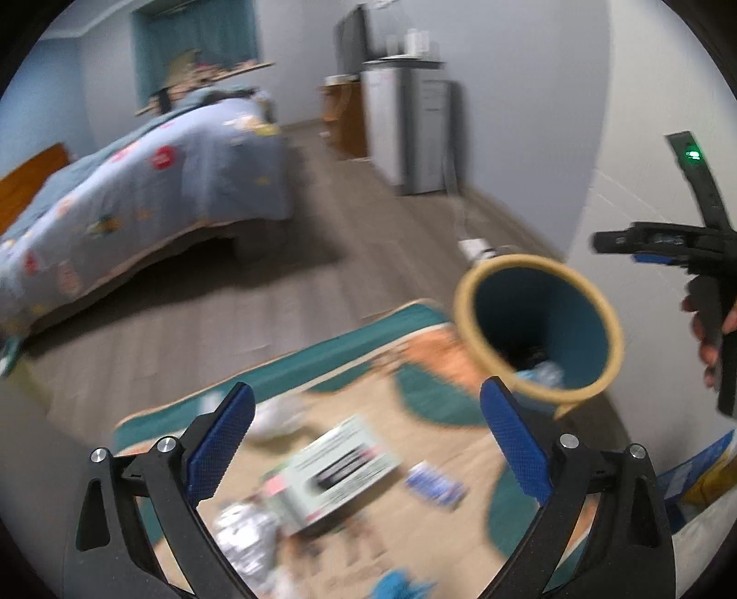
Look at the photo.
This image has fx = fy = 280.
- What is the distance between the camera and the spot at pixel (x=405, y=165) (millimeters)?
= 1040
- How far does the camera sit from the spot at pixel (x=198, y=386) (millimeters)?
= 567
- Need depth of the spot at pixel (x=246, y=321) from the camera. (Unit: millimeters)
= 703
- The spot at pixel (x=246, y=321) is how far from the spot at pixel (x=198, y=386) (millimeters)?
= 217
- Which object, the spot at pixel (x=207, y=451) or the spot at pixel (x=429, y=266), has more distance to the camera?
= spot at pixel (x=429, y=266)
- how far the spot at pixel (x=405, y=165) from the spot at pixel (x=595, y=323)
(Unit: millimeters)
= 942
- Are the camera and the spot at pixel (x=595, y=323) separated by more than 180 millimeters? (yes/no)
= yes
